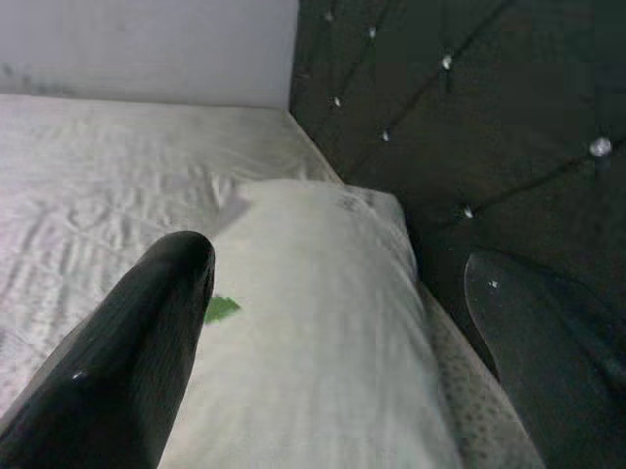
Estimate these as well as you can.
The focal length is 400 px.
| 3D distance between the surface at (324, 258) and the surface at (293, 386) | 16.5cm |
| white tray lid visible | No |
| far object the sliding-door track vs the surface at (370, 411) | Can't see any sliding-door track |
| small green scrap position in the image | (220, 310) |
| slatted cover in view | No |
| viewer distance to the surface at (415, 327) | 43.8cm |
